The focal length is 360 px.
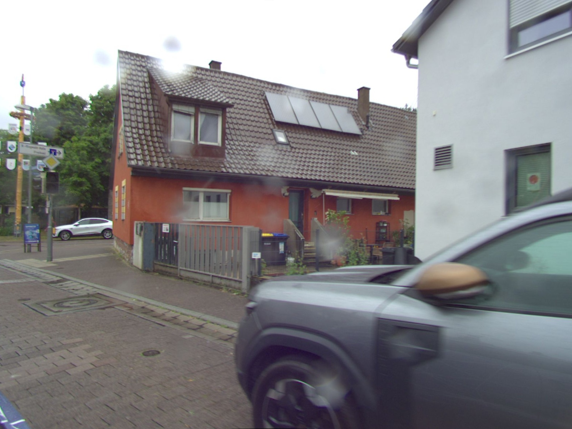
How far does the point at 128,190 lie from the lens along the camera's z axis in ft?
35.9

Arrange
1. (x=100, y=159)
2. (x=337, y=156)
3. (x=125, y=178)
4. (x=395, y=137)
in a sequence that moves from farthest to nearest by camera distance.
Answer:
(x=100, y=159) > (x=395, y=137) > (x=337, y=156) > (x=125, y=178)

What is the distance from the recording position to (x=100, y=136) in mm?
33484

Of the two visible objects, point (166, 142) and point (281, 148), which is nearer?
point (166, 142)

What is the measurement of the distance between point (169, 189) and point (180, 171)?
80cm

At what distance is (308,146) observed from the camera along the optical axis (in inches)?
609

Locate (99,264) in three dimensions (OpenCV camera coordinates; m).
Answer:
(-6.29, 1.65, 11.79)

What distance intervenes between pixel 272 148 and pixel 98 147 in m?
25.3

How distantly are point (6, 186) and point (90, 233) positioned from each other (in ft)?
34.4

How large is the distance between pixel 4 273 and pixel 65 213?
102 feet

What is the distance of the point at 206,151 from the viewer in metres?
12.0

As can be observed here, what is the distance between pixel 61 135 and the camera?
3896cm

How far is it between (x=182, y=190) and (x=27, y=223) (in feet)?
137

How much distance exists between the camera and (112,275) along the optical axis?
9.70 metres

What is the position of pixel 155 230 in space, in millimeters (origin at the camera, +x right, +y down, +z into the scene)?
(-3620, 414, 9756)

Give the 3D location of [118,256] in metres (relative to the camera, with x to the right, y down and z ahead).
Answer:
(-6.78, 1.65, 14.15)

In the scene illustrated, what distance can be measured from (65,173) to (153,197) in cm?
2261

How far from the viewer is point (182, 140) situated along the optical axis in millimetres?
11834

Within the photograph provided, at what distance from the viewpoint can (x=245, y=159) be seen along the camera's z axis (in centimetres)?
1274

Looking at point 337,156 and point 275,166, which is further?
point 337,156

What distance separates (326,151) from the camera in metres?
15.8

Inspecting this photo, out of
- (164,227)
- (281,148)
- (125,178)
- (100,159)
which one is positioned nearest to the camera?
(164,227)
